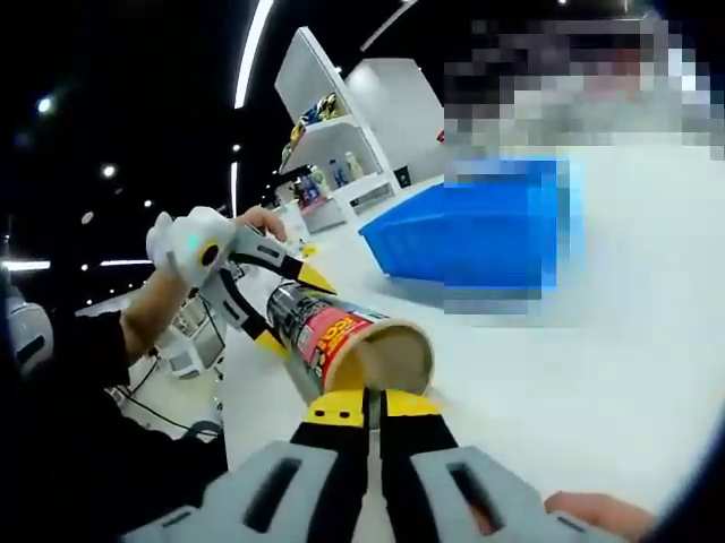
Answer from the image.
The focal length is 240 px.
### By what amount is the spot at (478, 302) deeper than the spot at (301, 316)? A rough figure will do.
roughly 3 cm

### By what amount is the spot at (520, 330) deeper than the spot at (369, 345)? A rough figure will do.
roughly 2 cm

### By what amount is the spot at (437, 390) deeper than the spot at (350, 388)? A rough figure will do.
roughly 3 cm

